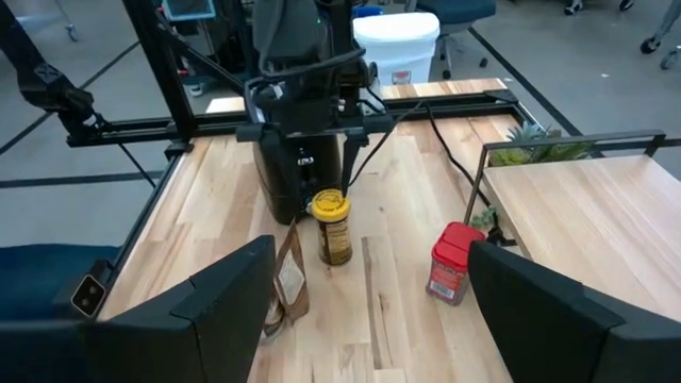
1. If the photo is trimmed a little at a time from the top, which of the brown spice packet at (289, 267) or the spice jar at (330, 202) gets cut off first?
Options: the spice jar | the brown spice packet
the spice jar
2. Treating the picture as a map oriented with north at the top, which is further south: the brown spice packet at (289, 267) or the spice jar at (330, 202)?
Options: the spice jar | the brown spice packet
the brown spice packet
